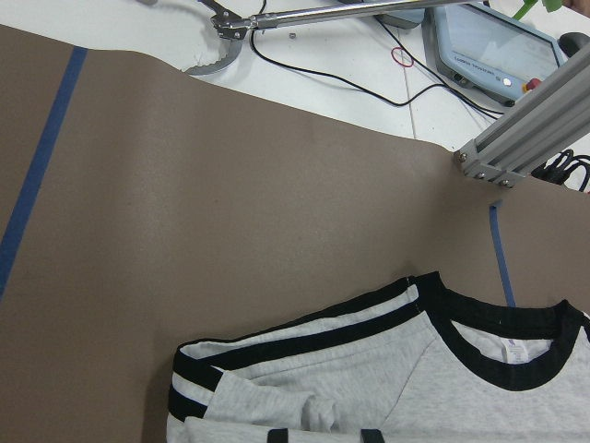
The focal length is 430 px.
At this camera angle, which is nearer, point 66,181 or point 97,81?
point 66,181

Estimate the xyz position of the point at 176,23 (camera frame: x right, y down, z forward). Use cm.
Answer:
(-15.1, -25.4, 54.2)

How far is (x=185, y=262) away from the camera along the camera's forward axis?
0.297 metres

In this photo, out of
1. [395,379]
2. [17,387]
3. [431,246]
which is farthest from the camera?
[431,246]

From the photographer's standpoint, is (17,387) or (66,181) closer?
(17,387)

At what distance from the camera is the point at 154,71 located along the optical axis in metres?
0.359

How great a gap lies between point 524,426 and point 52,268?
365 mm

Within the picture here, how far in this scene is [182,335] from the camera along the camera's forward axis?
27.6 cm

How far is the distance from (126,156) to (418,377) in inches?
10.76

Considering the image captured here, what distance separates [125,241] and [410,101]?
50.2 cm

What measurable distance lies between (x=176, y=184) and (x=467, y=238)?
27.2 centimetres

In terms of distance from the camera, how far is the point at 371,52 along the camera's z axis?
2.195ft

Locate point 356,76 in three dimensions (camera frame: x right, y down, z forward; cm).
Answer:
(8.9, -21.7, 62.9)

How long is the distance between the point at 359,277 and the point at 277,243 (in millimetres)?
73

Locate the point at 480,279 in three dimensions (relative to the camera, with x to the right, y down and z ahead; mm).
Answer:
(170, 51, 393)

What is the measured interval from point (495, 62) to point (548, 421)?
1.999 ft

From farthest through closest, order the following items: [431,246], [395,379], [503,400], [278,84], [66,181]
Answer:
[278,84] → [431,246] → [503,400] → [395,379] → [66,181]

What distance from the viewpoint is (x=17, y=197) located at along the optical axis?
275mm

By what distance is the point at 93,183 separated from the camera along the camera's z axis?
0.298m

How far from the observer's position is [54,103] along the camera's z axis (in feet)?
1.029

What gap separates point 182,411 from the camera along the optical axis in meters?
0.245

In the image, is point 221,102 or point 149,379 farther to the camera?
point 221,102

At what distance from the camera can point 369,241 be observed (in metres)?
0.365
